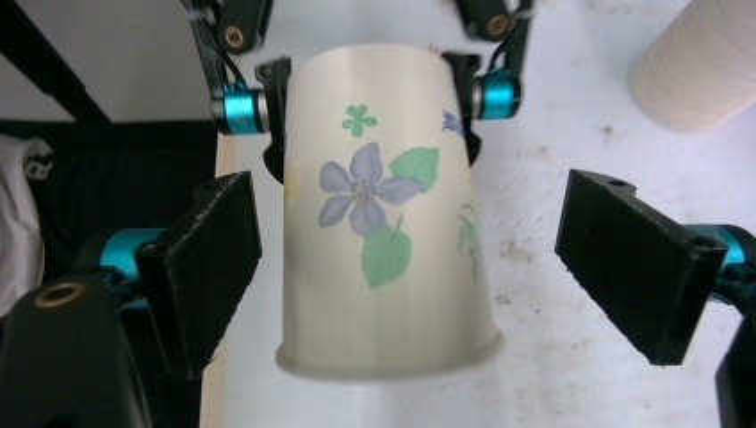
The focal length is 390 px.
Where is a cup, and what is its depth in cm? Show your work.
Position in the image: (378, 232)
Edge pixels: (388, 45), (388, 375)
Size in pixels = 375 - 45 = 330 px
Actual size ≈ 7.7 cm
Distance from the camera = focal length · actual size / size in pixels = 390 · 7.7 / 330 = 9.1 cm
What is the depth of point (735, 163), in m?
0.26
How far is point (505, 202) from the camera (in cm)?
25.0
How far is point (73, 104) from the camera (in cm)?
47.5
